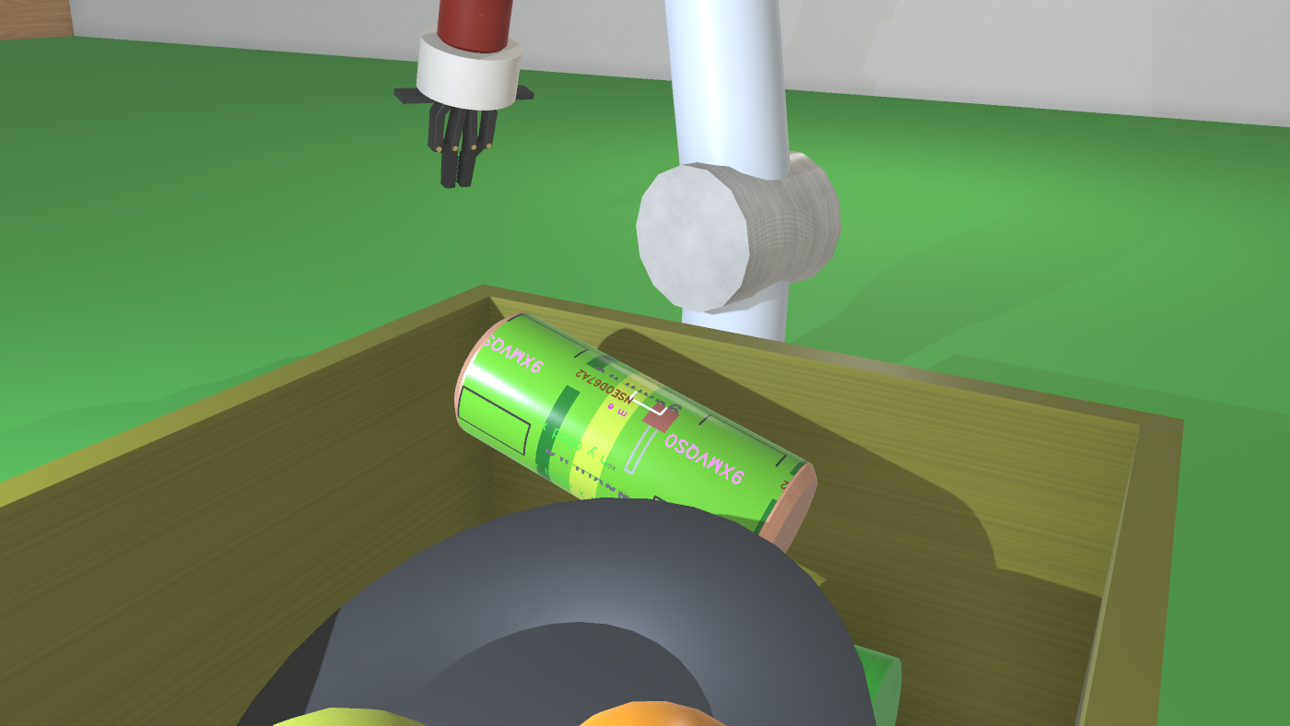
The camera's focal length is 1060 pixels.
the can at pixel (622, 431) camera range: 37.6 cm.
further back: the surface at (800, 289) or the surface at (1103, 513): The surface at (800, 289).
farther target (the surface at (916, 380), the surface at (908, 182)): The surface at (908, 182).
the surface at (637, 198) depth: 149.4 cm.
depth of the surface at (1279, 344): 98.8 cm.
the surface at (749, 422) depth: 44.0 cm.
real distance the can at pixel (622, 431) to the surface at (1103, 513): 17.7 cm.
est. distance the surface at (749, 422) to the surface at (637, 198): 108.6 cm.
